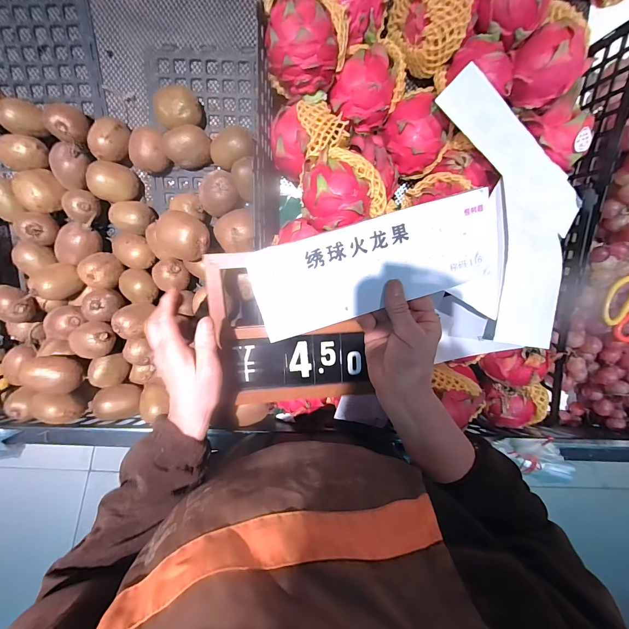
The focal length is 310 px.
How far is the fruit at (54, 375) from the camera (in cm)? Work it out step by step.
Edge pixels: (18, 372), (83, 377)
Actual size ≈ 9.5 cm
Apparent size = √((83 - 18)² + (377 - 372)²) = 65 px
Depth = focal length × actual size / apparent size = 310 × 9.5 / 65 = 45.3 cm
